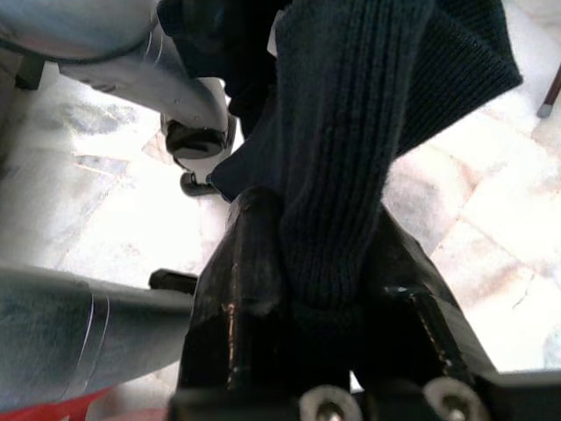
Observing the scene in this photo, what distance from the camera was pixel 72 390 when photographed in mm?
220

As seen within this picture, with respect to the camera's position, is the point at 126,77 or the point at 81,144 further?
the point at 81,144

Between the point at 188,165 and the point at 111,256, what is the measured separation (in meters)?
0.39

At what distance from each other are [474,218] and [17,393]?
796 millimetres

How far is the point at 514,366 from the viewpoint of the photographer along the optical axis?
64.7 centimetres

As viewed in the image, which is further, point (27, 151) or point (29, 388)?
point (27, 151)

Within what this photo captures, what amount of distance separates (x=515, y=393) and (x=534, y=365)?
2.540 ft

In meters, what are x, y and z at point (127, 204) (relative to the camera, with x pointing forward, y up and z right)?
(0.818, 0.005, -0.356)

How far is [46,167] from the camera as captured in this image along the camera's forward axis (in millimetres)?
885

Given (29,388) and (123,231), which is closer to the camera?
(29,388)

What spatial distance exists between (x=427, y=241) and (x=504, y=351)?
24.2 cm

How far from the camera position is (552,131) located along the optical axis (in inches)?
31.82

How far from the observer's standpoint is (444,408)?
0.188 ft

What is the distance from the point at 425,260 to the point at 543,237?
0.84 metres

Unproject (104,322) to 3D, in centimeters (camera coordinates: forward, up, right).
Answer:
(23.5, -7.7, -11.8)

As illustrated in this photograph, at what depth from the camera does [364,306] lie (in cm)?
6.1

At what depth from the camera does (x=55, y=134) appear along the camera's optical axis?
3.010 ft

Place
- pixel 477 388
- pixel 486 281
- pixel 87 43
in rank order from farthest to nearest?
pixel 486 281 → pixel 87 43 → pixel 477 388

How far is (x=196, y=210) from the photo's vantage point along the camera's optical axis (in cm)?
79.2

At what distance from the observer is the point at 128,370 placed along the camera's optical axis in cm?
25.8

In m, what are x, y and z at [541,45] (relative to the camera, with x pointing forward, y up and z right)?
(0.899, 0.415, 0.670)

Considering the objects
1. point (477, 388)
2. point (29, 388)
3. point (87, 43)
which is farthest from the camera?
point (87, 43)

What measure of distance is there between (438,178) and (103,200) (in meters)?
0.78
